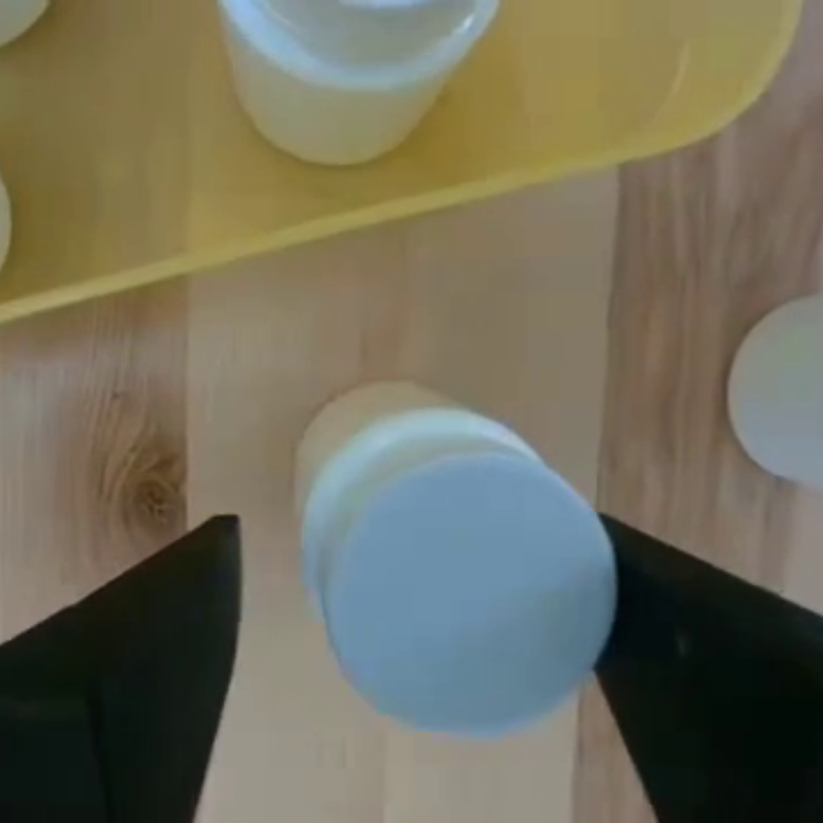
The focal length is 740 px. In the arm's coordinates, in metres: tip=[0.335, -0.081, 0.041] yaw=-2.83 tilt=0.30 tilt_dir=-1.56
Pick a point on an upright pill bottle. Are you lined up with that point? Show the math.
Upright pill bottle: pixel (453, 561)
Going straight down, the gripper lands at: (415, 549)
Error right in the picture ≈ 0.000 m
Error up in the picture ≈ 0.004 m
Picture right, in the arm's axes = (cos(yaw), sin(yaw)) = (cos(-2.83), sin(-2.83)) = (-0.952, -0.307)
Picture up, in the arm's axes = (-sin(yaw), cos(yaw)) = (0.307, -0.952)
Move = error right · picture right + error up · picture up = 0.000 · (-0.952, -0.307) + 0.004 · (0.307, -0.952) = (0.001, -0.004) m
New position = tip + move = (0.335, -0.081) + (0.001, -0.004) = (0.336, -0.085) m
Length of the move = √(0.001² + (-0.004)²) = 0.004 m
Lined up (within 0.02 m)? 0.004 < 0.02, so yes
